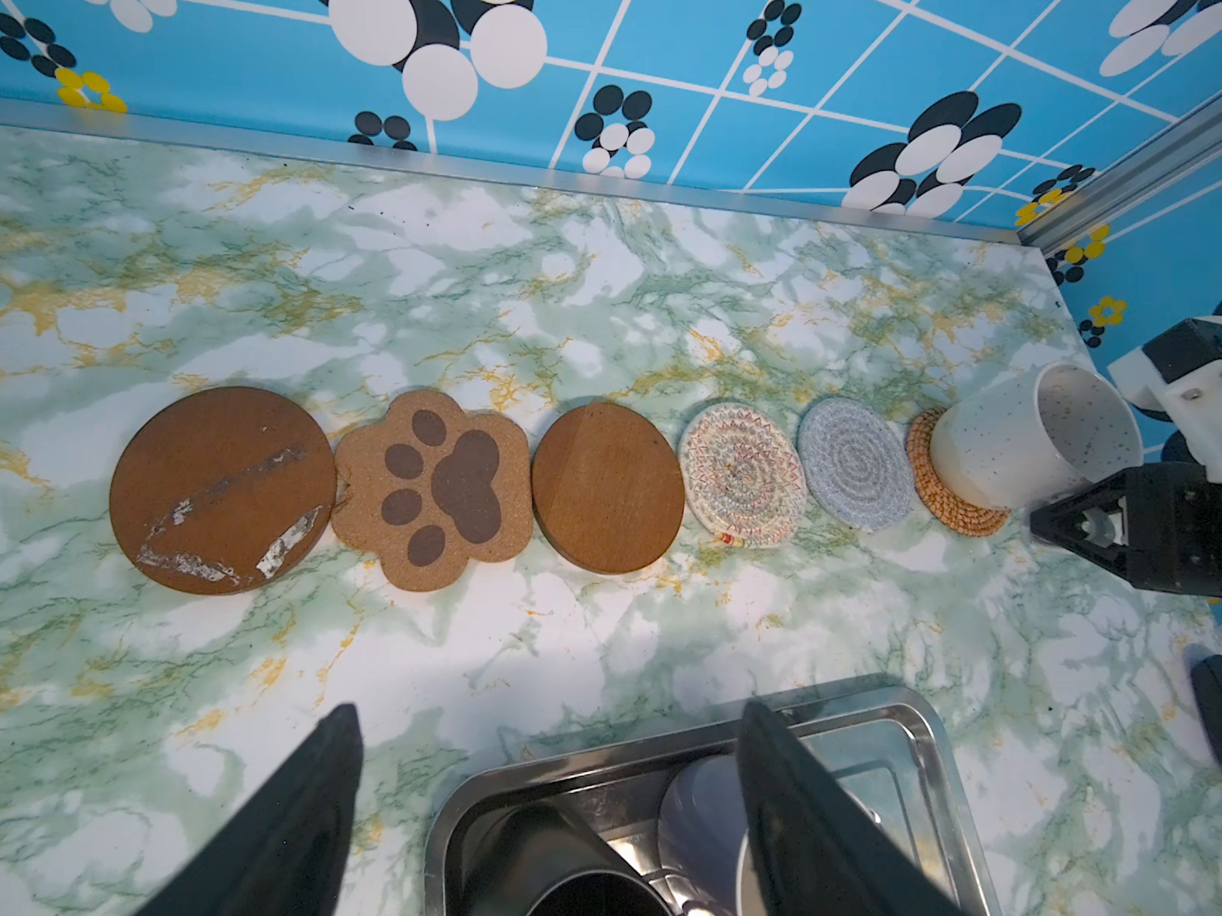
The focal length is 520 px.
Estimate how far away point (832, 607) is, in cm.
37.8
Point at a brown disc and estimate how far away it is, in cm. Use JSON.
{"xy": [223, 478], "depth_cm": 29.3}
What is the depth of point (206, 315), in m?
0.327
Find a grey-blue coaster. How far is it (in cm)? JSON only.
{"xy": [858, 472], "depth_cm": 41.8}
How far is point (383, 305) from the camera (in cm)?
36.2
